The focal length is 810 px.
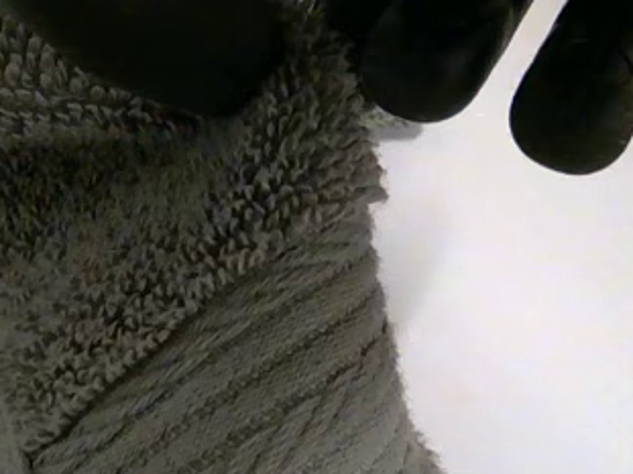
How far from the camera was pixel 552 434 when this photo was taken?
0.780 ft

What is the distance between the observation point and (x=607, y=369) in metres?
0.277

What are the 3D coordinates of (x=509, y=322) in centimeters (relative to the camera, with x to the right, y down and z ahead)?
(6.3, 2.7, 26.2)

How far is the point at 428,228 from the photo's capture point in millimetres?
274

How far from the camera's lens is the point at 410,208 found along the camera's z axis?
0.277 meters

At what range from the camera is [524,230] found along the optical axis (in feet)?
1.015

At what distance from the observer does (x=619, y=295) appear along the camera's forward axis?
31.8 cm

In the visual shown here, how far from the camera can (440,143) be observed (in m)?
0.323

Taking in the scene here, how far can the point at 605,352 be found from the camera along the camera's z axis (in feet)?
0.929

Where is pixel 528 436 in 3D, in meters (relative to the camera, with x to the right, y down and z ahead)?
(0.060, 0.056, 0.231)

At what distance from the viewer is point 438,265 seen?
26.2cm
